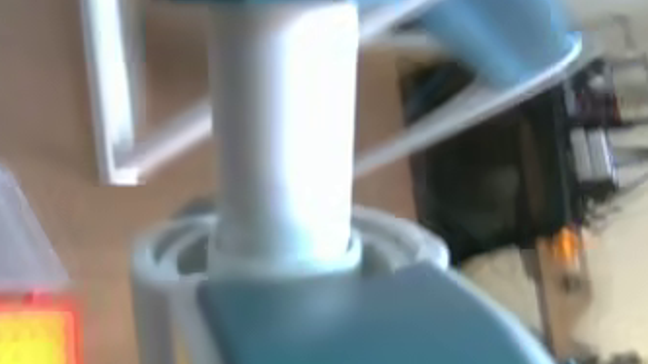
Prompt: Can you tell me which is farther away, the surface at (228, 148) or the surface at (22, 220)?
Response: surface at (22, 220)

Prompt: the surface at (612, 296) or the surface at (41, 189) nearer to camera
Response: surface at (41, 189)

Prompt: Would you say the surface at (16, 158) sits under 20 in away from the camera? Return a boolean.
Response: True

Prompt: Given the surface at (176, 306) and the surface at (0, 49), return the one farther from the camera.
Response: surface at (0, 49)

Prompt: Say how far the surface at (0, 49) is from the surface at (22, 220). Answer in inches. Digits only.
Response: 4.0

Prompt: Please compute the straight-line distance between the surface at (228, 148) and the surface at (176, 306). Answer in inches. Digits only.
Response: 0.6

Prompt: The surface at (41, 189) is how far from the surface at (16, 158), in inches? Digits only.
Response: 1.0

